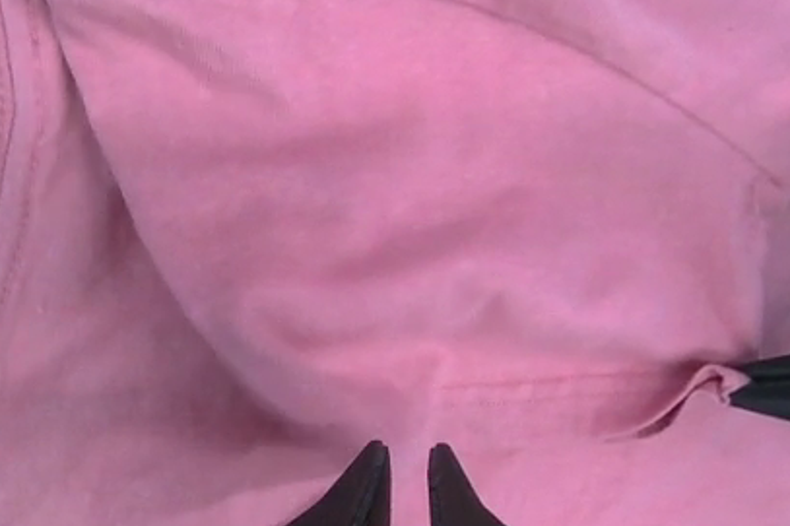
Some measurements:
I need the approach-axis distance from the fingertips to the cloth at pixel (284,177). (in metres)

Around 0.083 m

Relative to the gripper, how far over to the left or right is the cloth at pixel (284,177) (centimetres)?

Left 3.4 cm

